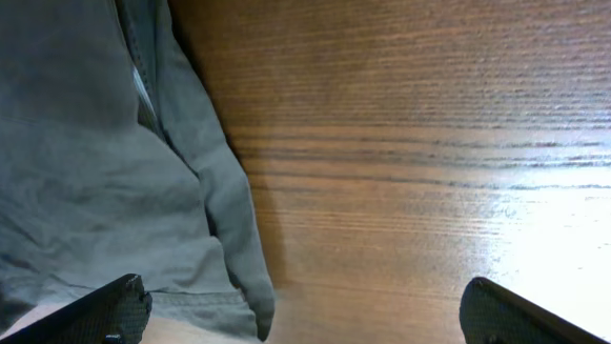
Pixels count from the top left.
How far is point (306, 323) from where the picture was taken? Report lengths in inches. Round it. About 9 in
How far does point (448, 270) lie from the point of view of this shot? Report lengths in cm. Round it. About 18 cm
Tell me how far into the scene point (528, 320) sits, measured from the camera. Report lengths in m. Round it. About 0.07 m
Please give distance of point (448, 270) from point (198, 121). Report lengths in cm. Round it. About 15 cm
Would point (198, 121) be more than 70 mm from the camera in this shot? Yes
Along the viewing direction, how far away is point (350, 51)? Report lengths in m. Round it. About 0.14 m
